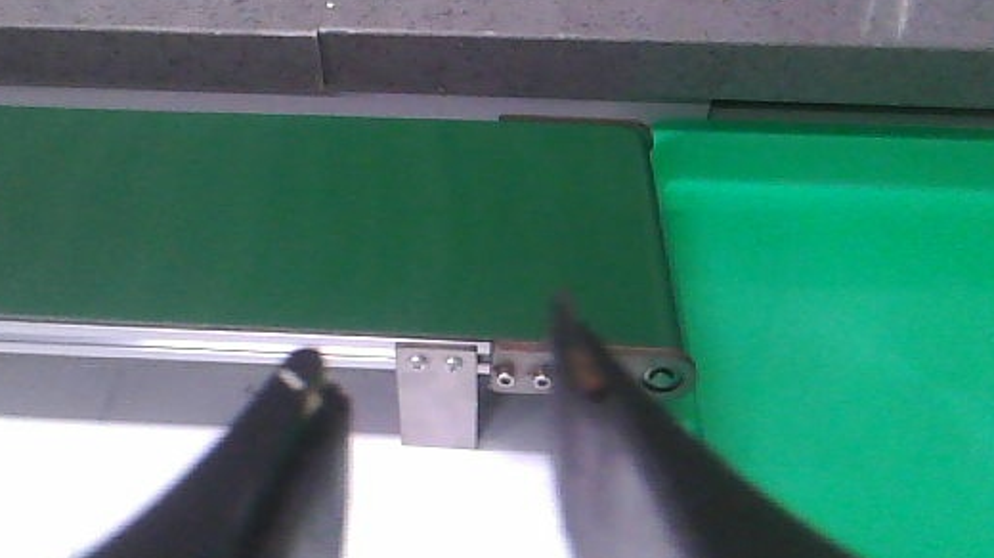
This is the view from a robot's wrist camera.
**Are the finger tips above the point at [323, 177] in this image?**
no

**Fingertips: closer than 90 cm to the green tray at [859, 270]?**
yes

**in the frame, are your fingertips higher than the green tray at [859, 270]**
no

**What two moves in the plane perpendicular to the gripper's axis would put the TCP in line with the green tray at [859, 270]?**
right: 22.4 cm, down: 16.4 cm

